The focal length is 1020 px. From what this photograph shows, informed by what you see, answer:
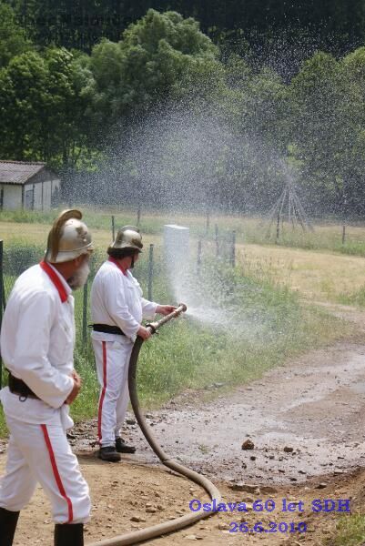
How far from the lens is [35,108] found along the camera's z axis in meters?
51.6

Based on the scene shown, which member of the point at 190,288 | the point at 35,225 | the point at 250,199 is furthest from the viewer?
the point at 250,199

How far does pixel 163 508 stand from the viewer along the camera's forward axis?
22.5ft

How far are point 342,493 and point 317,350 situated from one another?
663 centimetres

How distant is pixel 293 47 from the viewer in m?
65.8

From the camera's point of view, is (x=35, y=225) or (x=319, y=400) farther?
(x=35, y=225)

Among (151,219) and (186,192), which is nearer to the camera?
(151,219)

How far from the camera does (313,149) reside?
47375 millimetres

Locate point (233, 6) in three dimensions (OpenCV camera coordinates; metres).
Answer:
(3.37, -17.63, 67.69)

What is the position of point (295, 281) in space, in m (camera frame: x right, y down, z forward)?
(2.53, 0.19, 22.88)

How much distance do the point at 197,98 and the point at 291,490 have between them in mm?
40481

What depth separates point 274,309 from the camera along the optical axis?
1559 cm

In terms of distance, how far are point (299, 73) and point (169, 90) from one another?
21.1ft

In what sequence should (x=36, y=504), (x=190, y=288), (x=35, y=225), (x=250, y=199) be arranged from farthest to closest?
(x=250, y=199) → (x=35, y=225) → (x=190, y=288) → (x=36, y=504)

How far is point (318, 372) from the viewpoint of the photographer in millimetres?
12336

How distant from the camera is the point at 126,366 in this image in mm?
8273

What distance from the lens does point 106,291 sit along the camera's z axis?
8.00 m

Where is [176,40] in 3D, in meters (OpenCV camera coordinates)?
(-0.34, -12.48, 54.88)

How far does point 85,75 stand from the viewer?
52.1m

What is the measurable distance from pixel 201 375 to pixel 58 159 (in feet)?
139

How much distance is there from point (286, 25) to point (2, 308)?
60.2 meters

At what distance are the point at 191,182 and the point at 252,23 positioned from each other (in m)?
23.4

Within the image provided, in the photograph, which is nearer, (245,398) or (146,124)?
(245,398)
